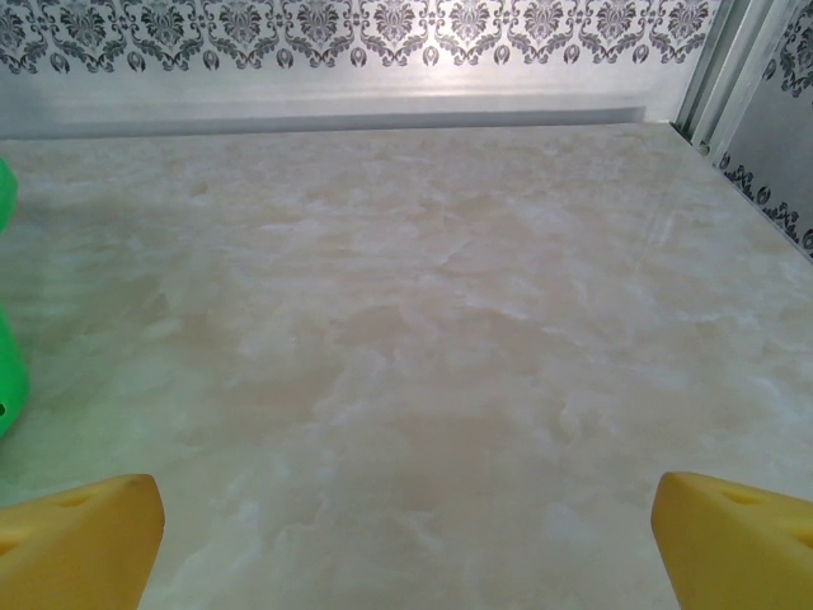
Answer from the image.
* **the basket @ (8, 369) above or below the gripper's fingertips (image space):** above
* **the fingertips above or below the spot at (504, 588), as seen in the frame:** above
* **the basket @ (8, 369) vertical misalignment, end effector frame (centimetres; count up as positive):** -3.3
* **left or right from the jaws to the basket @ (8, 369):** left
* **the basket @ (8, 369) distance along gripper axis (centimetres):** 9.7
